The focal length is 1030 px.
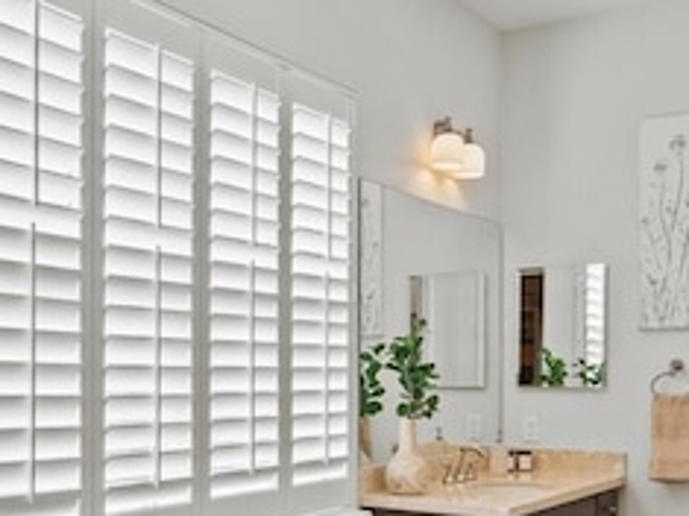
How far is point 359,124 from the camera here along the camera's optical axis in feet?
12.4

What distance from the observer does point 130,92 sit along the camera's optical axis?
272 cm

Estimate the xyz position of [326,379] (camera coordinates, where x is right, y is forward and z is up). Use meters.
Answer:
(-0.06, 3.48, -0.41)

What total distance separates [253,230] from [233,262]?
0.15 meters

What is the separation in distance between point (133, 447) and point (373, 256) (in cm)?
143

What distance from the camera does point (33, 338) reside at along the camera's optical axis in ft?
7.69

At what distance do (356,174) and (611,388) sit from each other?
5.59ft

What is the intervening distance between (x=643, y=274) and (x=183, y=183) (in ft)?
8.13

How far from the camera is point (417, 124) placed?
167 inches

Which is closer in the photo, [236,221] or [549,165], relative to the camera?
[236,221]

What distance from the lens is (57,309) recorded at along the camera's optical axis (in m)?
2.42

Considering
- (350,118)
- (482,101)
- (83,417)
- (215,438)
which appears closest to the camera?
(83,417)

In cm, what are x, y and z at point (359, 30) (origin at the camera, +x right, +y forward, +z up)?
(4, 384, 80)

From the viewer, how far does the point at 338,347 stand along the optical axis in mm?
3557

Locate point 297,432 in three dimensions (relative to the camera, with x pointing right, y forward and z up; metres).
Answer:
(-0.15, 3.30, -0.57)

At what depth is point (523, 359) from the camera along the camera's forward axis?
4.84 m

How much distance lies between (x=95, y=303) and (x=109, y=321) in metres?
0.07

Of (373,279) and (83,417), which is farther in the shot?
(373,279)

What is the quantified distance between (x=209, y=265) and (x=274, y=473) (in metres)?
0.70

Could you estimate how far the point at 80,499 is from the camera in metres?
2.44

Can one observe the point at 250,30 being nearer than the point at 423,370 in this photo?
Yes

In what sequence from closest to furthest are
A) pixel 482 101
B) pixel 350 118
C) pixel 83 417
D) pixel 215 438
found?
pixel 83 417
pixel 215 438
pixel 350 118
pixel 482 101

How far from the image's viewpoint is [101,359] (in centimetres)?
254
